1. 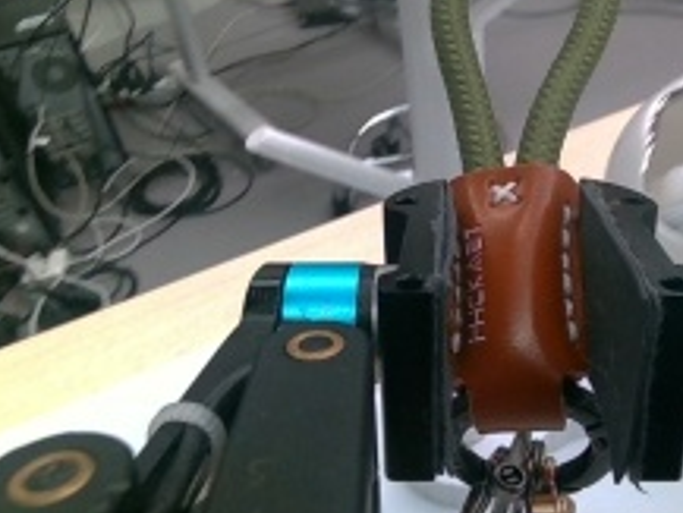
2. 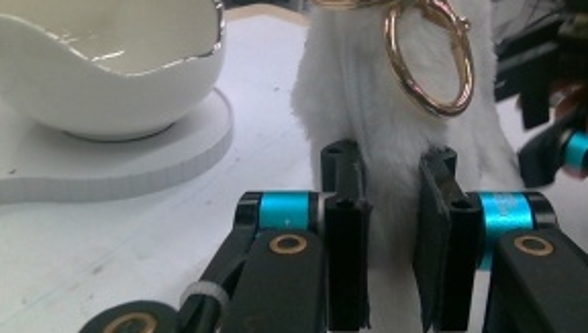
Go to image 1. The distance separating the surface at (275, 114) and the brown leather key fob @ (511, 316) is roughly 1.69 m.
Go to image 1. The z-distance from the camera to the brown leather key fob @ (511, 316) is 0.10 m.
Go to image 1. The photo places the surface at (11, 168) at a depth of 1.36 m.
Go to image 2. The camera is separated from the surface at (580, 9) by 0.22 m.
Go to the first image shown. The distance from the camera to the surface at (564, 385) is 0.10 m.
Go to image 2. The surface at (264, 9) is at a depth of 0.64 m.
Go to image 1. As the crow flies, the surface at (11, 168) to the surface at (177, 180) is 0.34 m.
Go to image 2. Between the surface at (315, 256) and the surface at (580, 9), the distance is 0.23 m.
